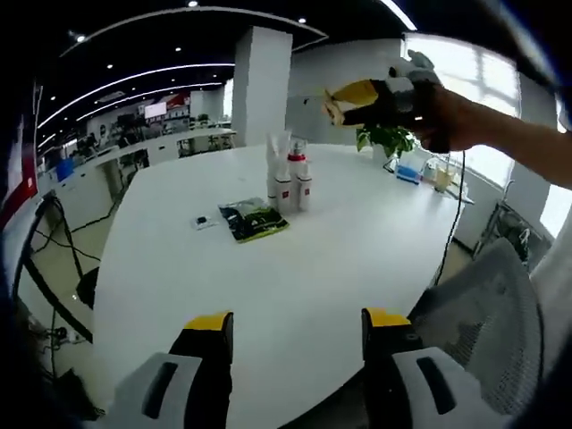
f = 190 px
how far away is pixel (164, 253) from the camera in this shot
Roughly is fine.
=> About 28cm.
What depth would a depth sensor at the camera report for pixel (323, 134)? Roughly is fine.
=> About 285cm.
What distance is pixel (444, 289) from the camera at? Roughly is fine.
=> About 24cm.
